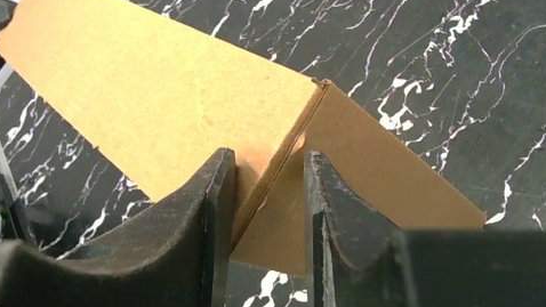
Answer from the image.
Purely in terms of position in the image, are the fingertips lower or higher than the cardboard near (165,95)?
Lower.
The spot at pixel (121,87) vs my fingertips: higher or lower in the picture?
Higher.
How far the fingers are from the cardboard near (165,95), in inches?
Roughly 2.3 inches.
